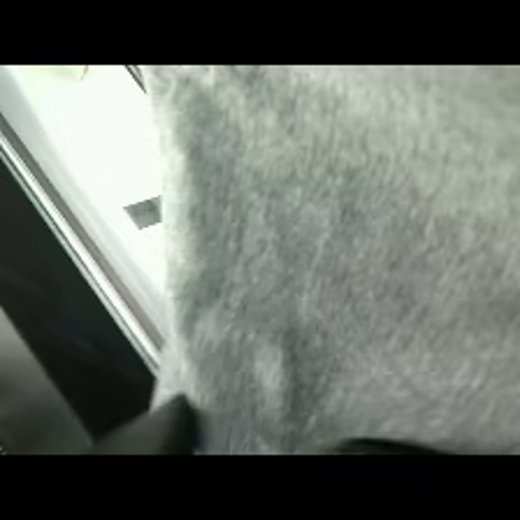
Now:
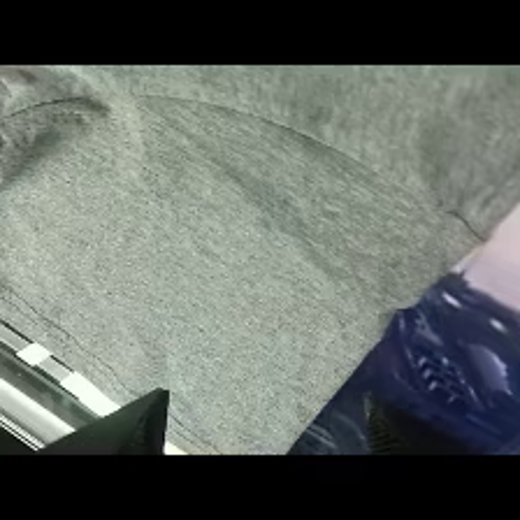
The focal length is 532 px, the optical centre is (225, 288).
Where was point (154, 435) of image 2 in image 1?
on the gripper
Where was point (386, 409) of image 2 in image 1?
on the gripper
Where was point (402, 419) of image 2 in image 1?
on the gripper
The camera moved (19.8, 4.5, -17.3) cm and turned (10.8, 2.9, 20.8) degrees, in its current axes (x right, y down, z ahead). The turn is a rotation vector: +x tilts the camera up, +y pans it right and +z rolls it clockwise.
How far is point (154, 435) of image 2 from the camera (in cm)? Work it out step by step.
Same point in image 1: it moves with the camera, so can't triangulate
Estimated depth: about 14.7 cm
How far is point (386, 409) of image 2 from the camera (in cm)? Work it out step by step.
Same point in image 1: it moves with the camera, so can't triangulate
Estimated depth: about 14.6 cm
